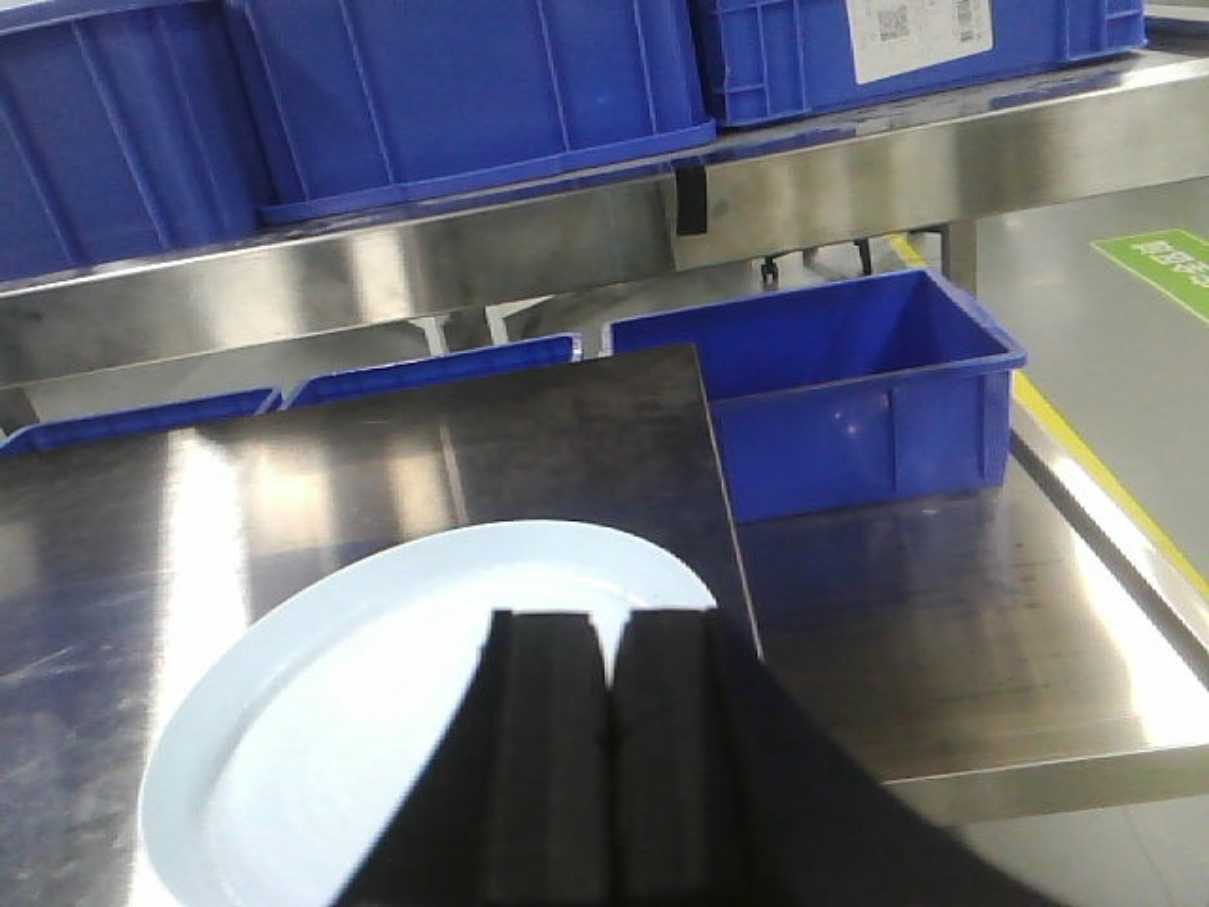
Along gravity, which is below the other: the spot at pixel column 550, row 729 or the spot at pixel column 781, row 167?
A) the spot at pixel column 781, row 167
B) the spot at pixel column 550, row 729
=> A
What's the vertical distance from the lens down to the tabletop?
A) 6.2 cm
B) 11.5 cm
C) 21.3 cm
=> C
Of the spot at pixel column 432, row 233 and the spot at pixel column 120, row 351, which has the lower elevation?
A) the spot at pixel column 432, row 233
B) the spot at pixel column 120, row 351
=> B
